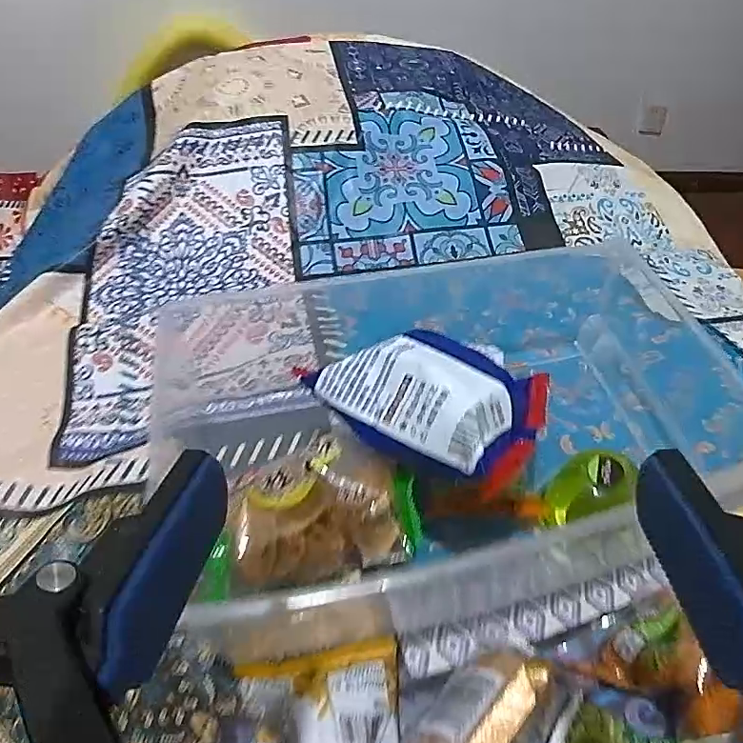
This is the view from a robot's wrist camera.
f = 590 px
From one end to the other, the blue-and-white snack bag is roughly 0.093 m.
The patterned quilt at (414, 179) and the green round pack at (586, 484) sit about 0.341 m from each other.
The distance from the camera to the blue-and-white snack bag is 0.228 m.
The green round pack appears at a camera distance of 0.243 m.
